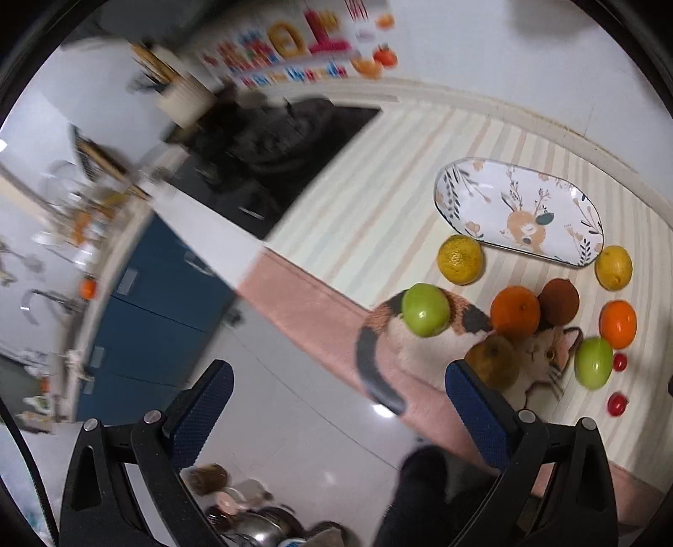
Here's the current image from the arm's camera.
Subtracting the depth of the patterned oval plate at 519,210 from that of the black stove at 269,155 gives 8.0 inches.
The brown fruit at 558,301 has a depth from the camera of 7.7 inches.
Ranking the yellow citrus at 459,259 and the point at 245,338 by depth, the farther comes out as the point at 245,338.
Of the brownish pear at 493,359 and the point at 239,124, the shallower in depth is the brownish pear at 493,359.
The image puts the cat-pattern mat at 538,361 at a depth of 8.7 inches.
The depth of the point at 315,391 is 42.7 inches.
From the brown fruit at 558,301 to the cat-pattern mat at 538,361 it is 2.9 inches.
